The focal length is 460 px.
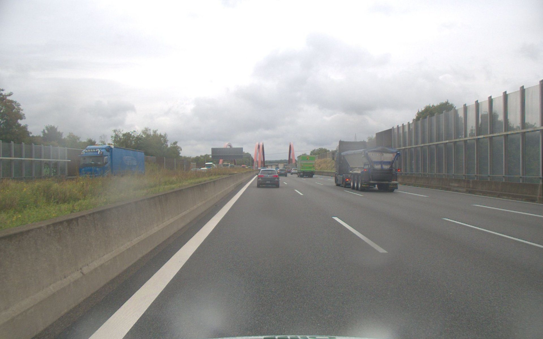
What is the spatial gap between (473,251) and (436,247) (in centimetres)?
71

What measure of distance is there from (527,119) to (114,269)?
28.1 meters

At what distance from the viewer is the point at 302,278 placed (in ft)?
21.0

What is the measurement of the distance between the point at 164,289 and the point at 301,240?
4.55 meters

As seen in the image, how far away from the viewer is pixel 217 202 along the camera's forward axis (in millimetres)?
19848

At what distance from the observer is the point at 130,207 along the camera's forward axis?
755cm

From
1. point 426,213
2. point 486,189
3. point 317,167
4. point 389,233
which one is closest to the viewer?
point 389,233

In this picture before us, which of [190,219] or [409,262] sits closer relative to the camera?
[409,262]

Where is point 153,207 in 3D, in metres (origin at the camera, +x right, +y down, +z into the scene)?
(-2.43, 0.77, 9.05)

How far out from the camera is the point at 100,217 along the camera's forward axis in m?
6.11

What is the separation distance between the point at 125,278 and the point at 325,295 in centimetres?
277

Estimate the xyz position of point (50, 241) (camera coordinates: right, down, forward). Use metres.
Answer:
(-2.29, 0.72, 4.64)

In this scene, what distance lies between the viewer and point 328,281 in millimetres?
6182

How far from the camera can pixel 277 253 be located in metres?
8.11

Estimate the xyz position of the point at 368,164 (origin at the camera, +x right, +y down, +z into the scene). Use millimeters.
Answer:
(5927, -154, 29250)

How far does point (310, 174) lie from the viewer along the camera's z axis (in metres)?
79.1

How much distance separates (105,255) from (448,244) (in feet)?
21.7

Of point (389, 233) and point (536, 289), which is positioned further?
point (389, 233)

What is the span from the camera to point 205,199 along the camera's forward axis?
16.8 meters

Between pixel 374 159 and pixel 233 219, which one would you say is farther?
pixel 374 159

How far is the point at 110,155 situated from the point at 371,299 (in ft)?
149

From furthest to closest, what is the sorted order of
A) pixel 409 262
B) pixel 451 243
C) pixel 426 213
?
pixel 426 213 → pixel 451 243 → pixel 409 262

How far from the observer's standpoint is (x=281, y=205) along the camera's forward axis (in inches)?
732
